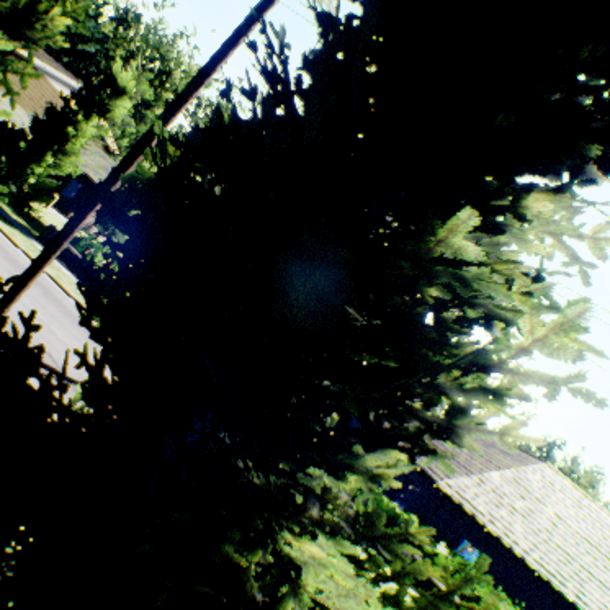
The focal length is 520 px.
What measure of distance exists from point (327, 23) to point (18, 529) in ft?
13.1

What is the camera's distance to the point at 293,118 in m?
4.18

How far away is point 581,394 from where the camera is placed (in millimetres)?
3224

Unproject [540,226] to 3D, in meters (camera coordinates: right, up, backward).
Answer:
(1.70, 0.61, -4.16)

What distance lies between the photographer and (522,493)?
27.2m

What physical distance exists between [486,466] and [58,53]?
189 ft

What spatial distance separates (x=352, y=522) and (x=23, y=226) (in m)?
22.3

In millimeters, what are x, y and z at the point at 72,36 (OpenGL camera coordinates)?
(-25123, 29163, -51324)

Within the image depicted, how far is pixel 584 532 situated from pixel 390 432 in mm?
28207

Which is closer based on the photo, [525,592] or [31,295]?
[31,295]

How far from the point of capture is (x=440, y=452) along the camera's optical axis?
4216 mm

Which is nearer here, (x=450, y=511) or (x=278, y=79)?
(x=278, y=79)

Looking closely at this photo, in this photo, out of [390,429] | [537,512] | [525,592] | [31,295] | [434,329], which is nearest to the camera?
[434,329]

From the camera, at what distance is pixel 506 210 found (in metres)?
3.65

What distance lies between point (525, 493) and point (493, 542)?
3.82 m

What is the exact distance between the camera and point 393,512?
22177 millimetres

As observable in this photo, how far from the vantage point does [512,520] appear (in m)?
25.5

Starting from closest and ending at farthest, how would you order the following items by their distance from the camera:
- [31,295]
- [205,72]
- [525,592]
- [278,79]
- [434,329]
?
[434,329], [278,79], [205,72], [31,295], [525,592]

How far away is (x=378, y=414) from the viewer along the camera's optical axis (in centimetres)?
456

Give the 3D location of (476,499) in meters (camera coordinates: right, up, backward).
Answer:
(7.21, -8.32, -25.14)

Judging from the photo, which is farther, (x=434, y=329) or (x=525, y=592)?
(x=525, y=592)

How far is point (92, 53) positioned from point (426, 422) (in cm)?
6186

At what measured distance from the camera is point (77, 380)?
12.2m
